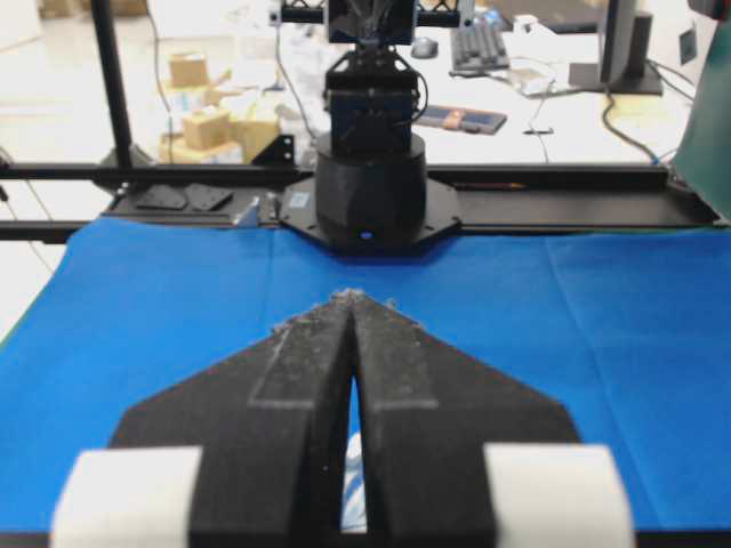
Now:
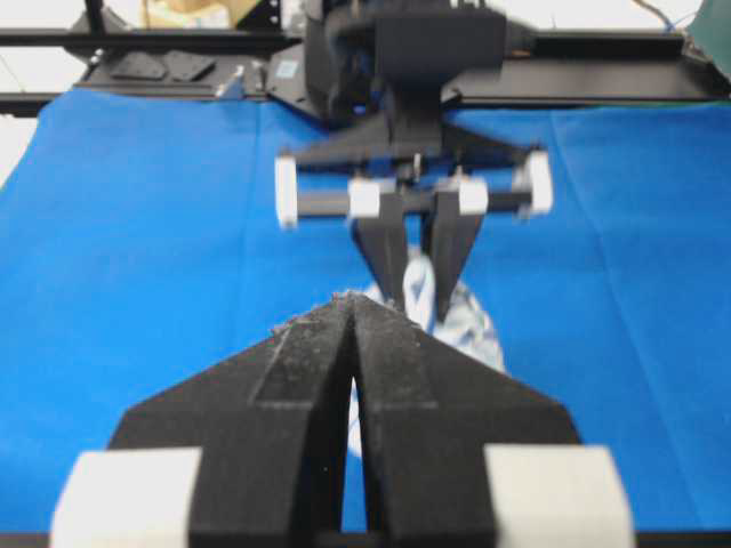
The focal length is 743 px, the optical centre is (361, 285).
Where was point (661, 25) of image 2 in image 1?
[648, 159]
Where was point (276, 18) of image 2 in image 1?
[290, 155]
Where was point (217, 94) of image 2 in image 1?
[234, 222]
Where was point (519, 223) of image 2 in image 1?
[518, 340]
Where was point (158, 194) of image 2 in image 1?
[176, 313]
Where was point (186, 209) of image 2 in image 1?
[203, 327]
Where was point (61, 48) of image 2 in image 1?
[90, 181]
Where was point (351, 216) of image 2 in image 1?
hidden
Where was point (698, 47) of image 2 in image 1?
[681, 179]
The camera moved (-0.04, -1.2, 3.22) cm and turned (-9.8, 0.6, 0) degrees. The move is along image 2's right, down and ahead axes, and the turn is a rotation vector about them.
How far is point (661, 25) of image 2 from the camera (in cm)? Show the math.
Same point in image 1: (648, 159)
Lens distortion: small
Corrected for the turn = (648, 159) rotated by (9.8, -0.6, 0) degrees = (652, 24)
Disparity in x = 652 - 661 = -9 px, too small to triangulate
Depth by eye ≈ 102.6 cm
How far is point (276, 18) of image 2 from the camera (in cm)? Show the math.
Same point in image 1: (290, 155)
Lens distortion: small
Corrected for the turn = (290, 155) rotated by (9.8, -0.6, 0) degrees = (279, 18)
Disparity in x = 279 - 276 = 3 px, too small to triangulate
Depth by eye ≈ 90.2 cm
